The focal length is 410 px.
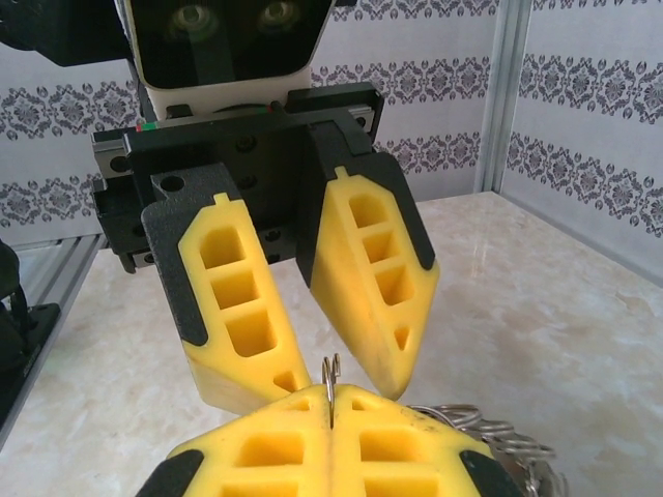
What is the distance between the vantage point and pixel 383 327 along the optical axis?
0.11m

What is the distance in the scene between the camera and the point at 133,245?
13.8 centimetres

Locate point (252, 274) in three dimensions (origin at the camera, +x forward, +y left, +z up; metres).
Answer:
(0.106, 0.021, -0.006)

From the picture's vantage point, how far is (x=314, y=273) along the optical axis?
6.09 inches

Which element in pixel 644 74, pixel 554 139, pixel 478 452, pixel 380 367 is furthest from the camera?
pixel 554 139

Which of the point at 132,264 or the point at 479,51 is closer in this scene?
the point at 132,264

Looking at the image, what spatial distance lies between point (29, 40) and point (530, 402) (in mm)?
415

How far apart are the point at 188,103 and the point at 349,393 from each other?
0.341 feet

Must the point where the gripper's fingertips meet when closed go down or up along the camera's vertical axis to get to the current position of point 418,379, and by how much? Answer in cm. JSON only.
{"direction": "down", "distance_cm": 8.3}

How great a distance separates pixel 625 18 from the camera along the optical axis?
531mm

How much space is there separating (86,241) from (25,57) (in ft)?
0.90

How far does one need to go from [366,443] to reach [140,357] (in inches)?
16.28

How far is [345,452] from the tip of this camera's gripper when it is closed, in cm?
3.0

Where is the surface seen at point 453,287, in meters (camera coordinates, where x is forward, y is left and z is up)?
(0.512, -0.152, -0.043)

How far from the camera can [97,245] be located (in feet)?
2.14

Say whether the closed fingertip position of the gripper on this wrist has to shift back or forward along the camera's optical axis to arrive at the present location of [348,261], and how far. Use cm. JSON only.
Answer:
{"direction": "forward", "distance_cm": 2.8}

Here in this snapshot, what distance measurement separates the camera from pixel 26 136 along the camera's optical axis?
0.60 metres

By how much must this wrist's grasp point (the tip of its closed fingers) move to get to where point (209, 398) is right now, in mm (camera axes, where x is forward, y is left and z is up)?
(14, 33, -3)

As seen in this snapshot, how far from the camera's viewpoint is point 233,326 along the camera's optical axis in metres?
0.10

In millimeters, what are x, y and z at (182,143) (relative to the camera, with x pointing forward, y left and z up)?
(116, 43, 31)

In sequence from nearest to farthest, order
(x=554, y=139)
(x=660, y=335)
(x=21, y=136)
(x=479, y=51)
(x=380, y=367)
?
(x=380, y=367), (x=660, y=335), (x=21, y=136), (x=554, y=139), (x=479, y=51)

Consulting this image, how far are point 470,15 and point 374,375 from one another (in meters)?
0.75

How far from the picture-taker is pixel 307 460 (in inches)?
2.43

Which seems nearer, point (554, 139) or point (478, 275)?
point (478, 275)

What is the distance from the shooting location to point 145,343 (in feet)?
1.45

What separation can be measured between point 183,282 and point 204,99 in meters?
0.07

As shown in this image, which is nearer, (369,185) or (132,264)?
(369,185)
